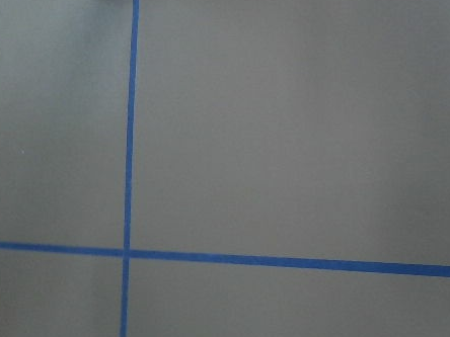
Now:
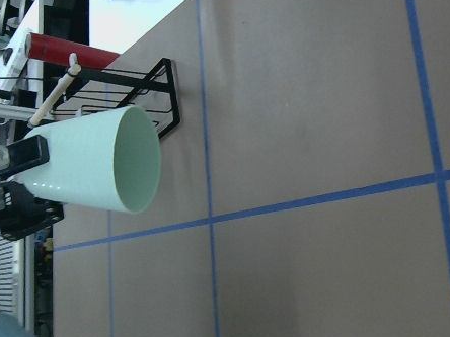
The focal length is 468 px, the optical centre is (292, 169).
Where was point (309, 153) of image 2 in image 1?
[34, 201]
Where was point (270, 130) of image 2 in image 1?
[4, 167]
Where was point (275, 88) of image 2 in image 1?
[15, 130]
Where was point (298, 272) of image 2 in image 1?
[8, 304]
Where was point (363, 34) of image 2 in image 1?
[93, 115]
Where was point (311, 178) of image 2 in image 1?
[32, 224]
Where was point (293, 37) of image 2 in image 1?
[38, 90]
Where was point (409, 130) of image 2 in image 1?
[112, 208]
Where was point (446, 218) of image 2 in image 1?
[123, 285]
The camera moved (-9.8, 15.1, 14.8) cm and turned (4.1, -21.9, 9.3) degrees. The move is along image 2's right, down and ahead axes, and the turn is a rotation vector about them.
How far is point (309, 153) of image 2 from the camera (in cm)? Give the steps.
Match in image 1: (34, 201)
Lens distortion: small
With the camera's turn undone = (34, 201) rotated by (-4.1, 21.9, -9.3) degrees = (243, 253)
Shift in y = 253 - 153 = 100 px
Pixels from centre = 253 - 169 = 84 px
Depth = (focal length * move down - pixels from centre * move ahead) / shift = (468 * 15.1 - 84 * 14.8) / 100 = (7066.8 - 1243.2) / 100 = 5823.6 / 100 = 58.2 cm
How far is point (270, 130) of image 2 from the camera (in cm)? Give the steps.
Match in image 1: (4, 167)
Lens distortion: small
With the camera's turn undone = (4, 167) rotated by (-4.1, 21.9, -9.3) degrees = (216, 226)
Shift in y = 226 - 130 = 96 px
Pixels from centre = 226 - 169 = 57 px
Depth = (focal length * move down - pixels from centre * move ahead) / shift = (468 * 15.1 - 57 * 14.8) / 96 = (7066.8 - 843.6) / 96 = 6223.2 / 96 = 64.8 cm
